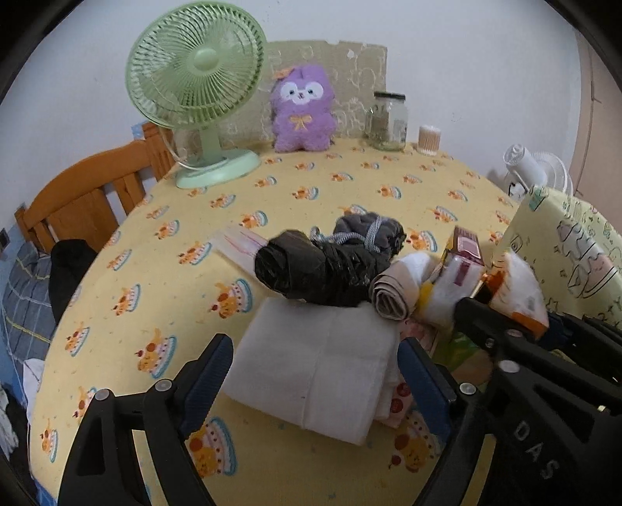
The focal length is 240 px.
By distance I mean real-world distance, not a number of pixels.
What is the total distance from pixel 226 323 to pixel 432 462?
0.165 meters

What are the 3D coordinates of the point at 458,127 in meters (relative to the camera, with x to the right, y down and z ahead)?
(0.440, -0.441, 0.530)

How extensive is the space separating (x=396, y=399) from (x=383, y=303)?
0.055 meters

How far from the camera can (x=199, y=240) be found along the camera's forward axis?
0.243m

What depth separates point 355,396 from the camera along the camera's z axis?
10.0 centimetres

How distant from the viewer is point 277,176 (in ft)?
1.187

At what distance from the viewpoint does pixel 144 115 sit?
213 millimetres

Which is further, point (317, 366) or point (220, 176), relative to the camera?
point (220, 176)

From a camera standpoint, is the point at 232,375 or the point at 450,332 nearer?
the point at 232,375

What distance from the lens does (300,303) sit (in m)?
0.142

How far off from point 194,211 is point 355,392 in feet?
0.987

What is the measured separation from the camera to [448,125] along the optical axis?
20.86 inches

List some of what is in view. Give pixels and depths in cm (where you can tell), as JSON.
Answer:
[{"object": "black plastic roll", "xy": [311, 268], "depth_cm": 12.4}, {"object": "wooden chair", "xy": [89, 198]}, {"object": "yellow-clothed table", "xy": [175, 272], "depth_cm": 20.6}, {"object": "folded white cloth", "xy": [322, 366], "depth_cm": 11.1}, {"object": "glass jar", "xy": [386, 120]}, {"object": "cotton-swab tub", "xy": [428, 140], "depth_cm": 45.6}]

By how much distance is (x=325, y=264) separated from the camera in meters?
0.131

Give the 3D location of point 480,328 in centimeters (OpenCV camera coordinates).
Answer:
(7.3, 2.4, 8.4)

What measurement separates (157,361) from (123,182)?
2.130 feet

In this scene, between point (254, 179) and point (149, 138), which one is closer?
point (254, 179)

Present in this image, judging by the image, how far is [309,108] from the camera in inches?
16.09
